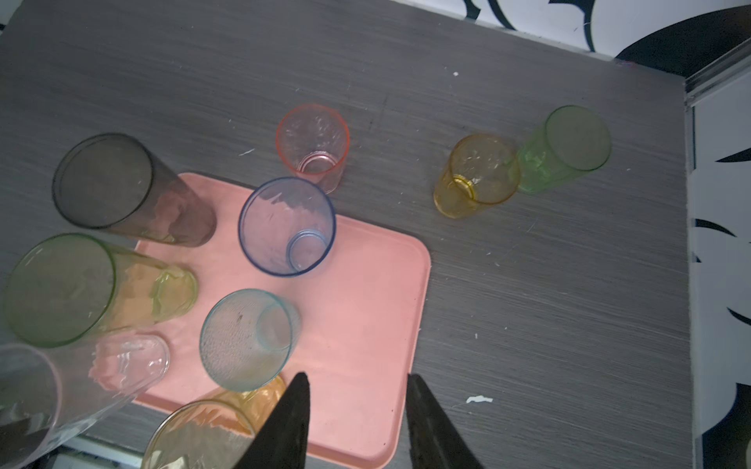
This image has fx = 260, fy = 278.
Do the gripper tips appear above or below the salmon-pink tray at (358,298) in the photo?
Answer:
Below
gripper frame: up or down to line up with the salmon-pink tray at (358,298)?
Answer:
Down
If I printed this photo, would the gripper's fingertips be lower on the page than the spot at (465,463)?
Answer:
No
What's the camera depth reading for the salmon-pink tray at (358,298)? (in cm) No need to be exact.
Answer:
Around 35 cm
